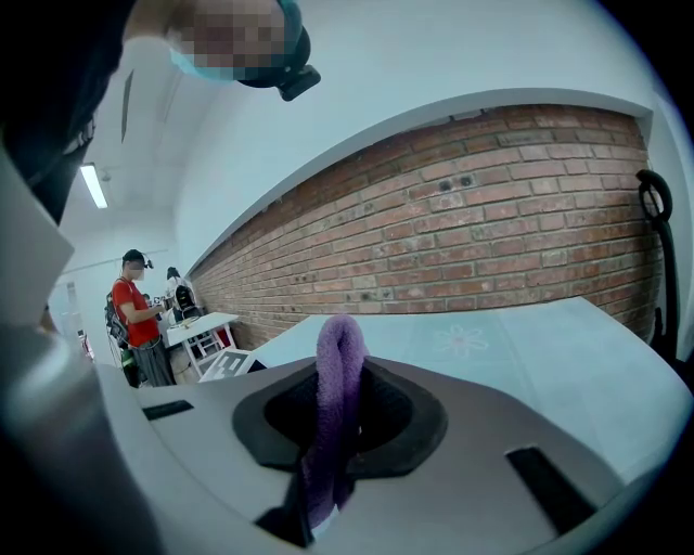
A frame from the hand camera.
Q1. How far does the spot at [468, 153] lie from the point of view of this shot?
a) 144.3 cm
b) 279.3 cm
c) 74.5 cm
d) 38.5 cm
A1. d)

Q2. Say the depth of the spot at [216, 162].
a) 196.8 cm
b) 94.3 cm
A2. b)

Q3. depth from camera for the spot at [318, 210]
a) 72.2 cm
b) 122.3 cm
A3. a)

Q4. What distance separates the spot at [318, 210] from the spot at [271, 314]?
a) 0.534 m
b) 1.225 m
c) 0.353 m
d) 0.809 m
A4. d)

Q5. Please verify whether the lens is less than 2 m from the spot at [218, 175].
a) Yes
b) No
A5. a)

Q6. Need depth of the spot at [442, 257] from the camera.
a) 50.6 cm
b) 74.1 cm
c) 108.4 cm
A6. a)

